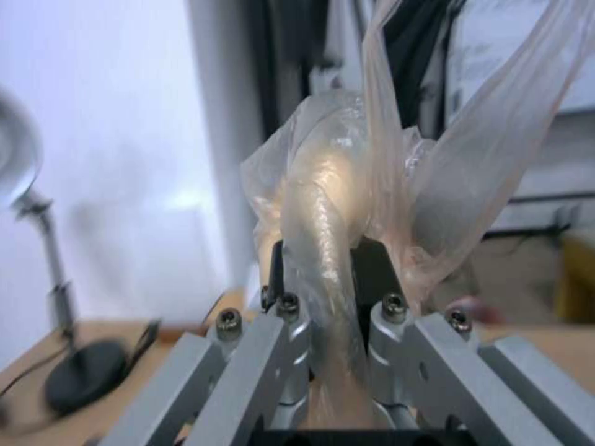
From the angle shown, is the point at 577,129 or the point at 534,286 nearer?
the point at 534,286

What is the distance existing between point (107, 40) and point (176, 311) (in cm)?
42.6

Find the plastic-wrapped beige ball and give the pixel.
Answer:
(322, 199)

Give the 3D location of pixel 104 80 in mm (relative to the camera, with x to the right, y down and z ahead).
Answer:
(-384, -212, 593)

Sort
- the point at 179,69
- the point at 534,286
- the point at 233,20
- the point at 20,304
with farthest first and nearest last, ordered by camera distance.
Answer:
the point at 534,286 → the point at 20,304 → the point at 233,20 → the point at 179,69

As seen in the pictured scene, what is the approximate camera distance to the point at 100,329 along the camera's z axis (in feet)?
2.458

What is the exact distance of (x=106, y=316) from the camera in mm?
765

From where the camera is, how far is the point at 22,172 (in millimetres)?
373

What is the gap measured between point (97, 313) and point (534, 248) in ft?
8.921

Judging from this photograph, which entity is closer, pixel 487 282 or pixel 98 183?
pixel 98 183

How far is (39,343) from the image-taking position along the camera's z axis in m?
0.748

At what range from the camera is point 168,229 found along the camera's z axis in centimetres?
59.3

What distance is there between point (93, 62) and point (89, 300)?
1.440 ft

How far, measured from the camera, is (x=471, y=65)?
202.7cm

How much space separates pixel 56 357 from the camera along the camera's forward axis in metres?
0.688

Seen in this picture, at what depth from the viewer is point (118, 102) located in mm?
599

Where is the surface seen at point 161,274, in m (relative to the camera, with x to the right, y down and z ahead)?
(-0.288, 0.079, 0.633)

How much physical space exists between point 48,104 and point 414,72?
105.0 centimetres
